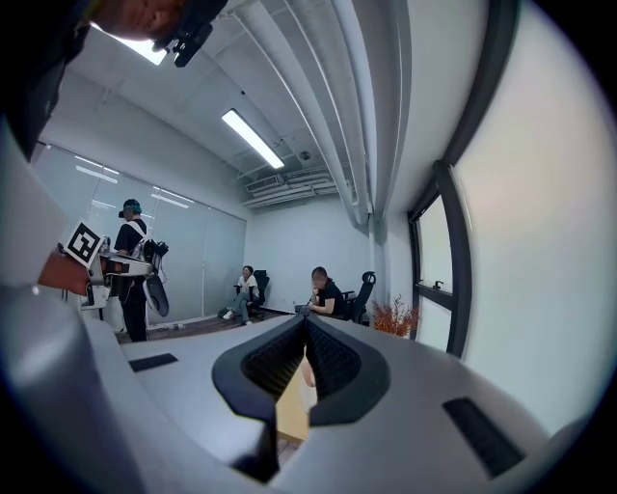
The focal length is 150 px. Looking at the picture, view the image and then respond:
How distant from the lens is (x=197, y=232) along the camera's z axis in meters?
2.466

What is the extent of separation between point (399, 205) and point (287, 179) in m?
2.401

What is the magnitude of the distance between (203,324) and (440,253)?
3.560 m

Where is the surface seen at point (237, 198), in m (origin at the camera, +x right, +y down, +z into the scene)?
(-1.797, -1.224, 3.395)

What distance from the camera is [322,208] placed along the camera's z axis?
10.361 feet

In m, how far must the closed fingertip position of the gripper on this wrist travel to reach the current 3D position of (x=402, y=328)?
0.609

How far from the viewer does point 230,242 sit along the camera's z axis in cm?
322.1

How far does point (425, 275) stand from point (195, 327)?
3505 mm

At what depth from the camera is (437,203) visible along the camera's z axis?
91.3cm

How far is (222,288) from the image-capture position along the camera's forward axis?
2.914 m

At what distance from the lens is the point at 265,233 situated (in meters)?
3.599

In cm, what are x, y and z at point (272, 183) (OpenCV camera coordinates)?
(-75.1, -130.5, 285.2)

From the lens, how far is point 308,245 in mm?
3166

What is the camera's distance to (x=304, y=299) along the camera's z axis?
10.050 ft

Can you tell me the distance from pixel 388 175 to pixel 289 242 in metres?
2.496

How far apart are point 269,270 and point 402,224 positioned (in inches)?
114.62

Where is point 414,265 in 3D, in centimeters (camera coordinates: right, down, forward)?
(119.6, 22.0, 143.5)

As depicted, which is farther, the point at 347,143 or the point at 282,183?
the point at 282,183

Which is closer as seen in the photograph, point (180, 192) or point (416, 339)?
point (416, 339)

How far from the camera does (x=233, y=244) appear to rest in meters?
3.303

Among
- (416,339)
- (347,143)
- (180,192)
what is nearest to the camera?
(347,143)

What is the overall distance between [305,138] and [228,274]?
10.521ft

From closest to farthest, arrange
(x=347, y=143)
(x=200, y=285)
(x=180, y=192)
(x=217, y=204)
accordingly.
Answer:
(x=347, y=143) < (x=180, y=192) < (x=200, y=285) < (x=217, y=204)

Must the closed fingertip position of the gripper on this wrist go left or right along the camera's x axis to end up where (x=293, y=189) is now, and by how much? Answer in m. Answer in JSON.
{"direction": "left", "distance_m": 0.305}

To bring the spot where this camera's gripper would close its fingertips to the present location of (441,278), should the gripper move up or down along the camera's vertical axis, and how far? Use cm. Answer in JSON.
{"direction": "down", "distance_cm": 20.7}

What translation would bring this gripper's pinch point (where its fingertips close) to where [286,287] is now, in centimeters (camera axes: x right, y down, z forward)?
(-48.6, 87.4, 313.1)

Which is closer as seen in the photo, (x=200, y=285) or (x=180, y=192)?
(x=180, y=192)
